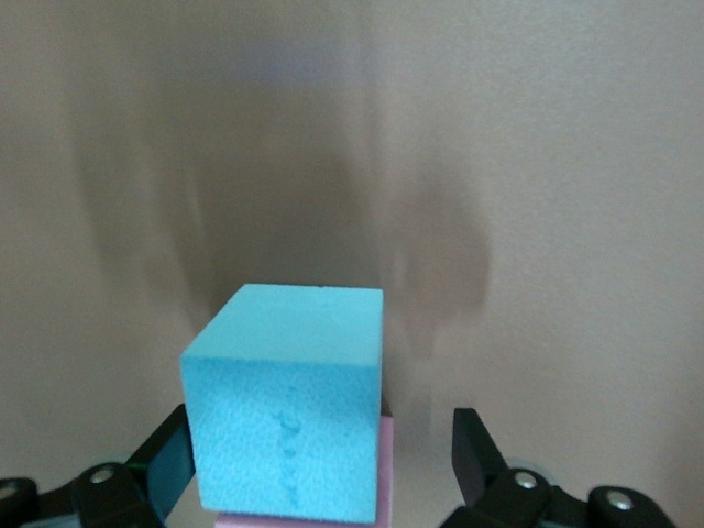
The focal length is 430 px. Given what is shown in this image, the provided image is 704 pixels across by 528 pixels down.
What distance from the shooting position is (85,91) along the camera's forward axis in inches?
6.38

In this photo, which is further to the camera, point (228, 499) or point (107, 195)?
point (107, 195)

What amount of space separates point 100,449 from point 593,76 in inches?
10.86

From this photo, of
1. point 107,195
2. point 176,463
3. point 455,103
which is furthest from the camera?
point 107,195

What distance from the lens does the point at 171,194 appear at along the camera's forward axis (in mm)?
171

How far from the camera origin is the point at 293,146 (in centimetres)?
16.0

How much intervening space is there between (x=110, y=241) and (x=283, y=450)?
0.390ft

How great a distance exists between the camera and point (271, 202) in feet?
0.55

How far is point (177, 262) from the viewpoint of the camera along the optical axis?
181 millimetres

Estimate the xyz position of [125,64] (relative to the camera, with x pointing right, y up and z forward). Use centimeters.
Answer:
(-8.5, 7.6, 15.7)

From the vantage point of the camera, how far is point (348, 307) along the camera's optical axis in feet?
0.51

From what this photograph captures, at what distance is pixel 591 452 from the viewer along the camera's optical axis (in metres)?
0.19

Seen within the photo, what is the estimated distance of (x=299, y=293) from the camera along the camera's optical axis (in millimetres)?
166

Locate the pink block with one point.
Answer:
(385, 462)

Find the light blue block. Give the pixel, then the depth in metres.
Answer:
[288, 406], 0.122 metres

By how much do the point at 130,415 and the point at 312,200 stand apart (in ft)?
0.47

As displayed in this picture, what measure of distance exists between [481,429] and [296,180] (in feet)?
0.36

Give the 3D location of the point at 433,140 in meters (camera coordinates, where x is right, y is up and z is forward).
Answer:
(0.028, 0.046, 0.153)
